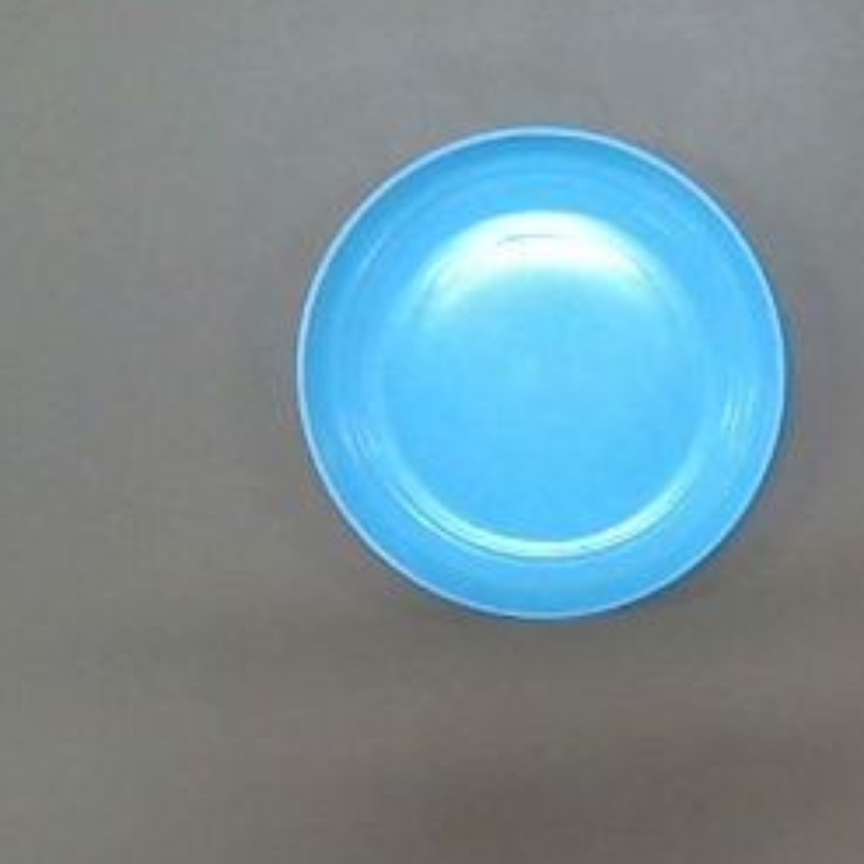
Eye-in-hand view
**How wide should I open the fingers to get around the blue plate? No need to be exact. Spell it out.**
Twenty centimetres.

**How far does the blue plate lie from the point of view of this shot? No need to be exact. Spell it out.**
Fifty-seven centimetres.

